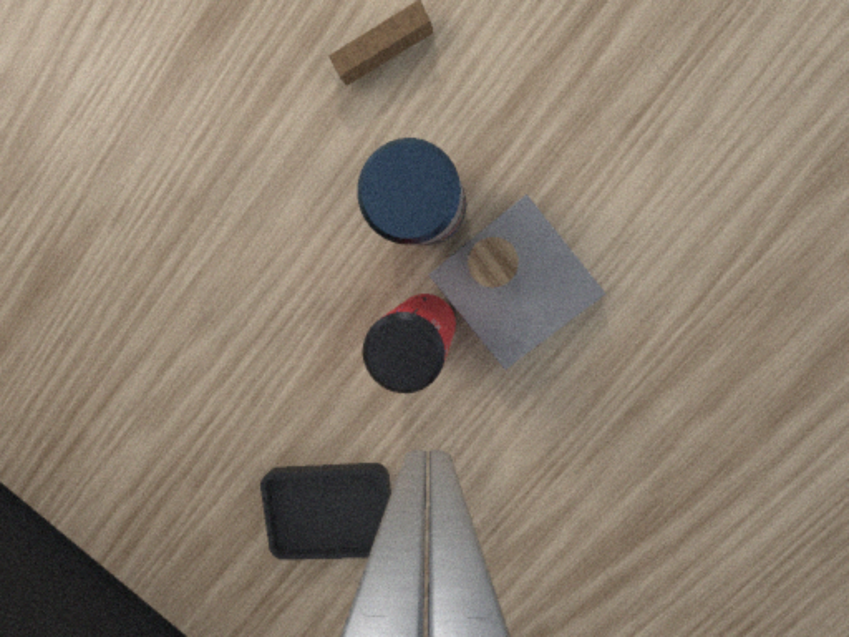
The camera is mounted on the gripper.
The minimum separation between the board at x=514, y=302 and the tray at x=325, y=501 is 14.6cm.
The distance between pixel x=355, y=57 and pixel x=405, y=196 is 16.3cm.
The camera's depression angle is 80 deg.
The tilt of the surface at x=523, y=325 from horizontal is 0 deg.
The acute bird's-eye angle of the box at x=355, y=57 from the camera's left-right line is 28 deg.
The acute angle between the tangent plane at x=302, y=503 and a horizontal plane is 0 deg.
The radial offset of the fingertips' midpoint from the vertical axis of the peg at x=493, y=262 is 4.6cm.
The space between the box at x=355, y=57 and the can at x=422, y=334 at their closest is 18.5cm.
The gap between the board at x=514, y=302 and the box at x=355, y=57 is 15.2cm.
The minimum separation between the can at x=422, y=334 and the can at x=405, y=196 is 4.2cm.
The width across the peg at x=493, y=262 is 3.9cm.
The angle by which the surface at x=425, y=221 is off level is 1 deg.
